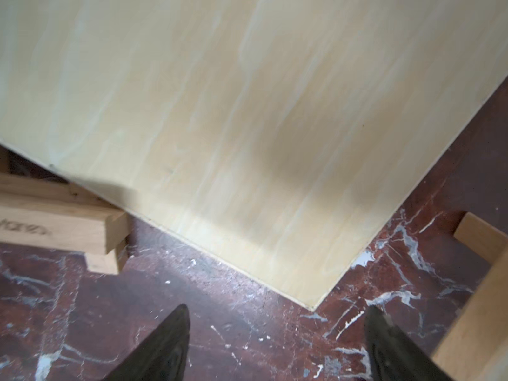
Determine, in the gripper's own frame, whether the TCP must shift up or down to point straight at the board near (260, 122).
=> Up
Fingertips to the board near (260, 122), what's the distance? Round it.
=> About 9 centimetres
